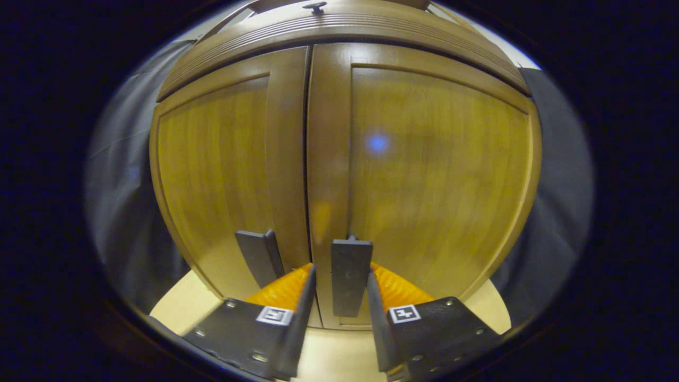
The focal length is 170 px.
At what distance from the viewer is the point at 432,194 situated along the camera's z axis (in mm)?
126

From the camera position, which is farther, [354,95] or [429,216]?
[429,216]

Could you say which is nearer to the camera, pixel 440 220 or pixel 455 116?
pixel 455 116

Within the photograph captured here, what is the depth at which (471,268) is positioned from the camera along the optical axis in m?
0.161

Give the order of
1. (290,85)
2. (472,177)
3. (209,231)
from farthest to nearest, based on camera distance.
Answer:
(209,231)
(472,177)
(290,85)

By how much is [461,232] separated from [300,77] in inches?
8.21

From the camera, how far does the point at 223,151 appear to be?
12.3 centimetres

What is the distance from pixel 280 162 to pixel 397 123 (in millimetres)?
91

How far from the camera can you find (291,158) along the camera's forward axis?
11.4cm

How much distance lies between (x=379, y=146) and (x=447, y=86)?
0.092 meters

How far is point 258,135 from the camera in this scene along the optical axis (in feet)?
0.382

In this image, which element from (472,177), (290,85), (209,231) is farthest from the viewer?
(209,231)

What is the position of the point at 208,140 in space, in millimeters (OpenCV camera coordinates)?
(-126, -59, 119)

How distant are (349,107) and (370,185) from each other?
0.223 ft

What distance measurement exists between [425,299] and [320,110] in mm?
154

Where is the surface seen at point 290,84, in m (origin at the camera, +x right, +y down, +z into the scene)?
(-0.035, -0.088, 0.092)

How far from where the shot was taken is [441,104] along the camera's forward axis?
0.101m

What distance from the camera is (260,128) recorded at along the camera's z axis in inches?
4.48

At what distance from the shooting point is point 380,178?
127 millimetres

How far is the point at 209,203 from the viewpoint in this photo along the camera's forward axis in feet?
0.481

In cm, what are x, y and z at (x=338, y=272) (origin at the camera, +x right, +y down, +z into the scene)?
(-0.2, 6.8, 11.9)

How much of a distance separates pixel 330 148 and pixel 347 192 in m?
0.039

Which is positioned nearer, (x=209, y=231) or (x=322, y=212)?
(x=322, y=212)
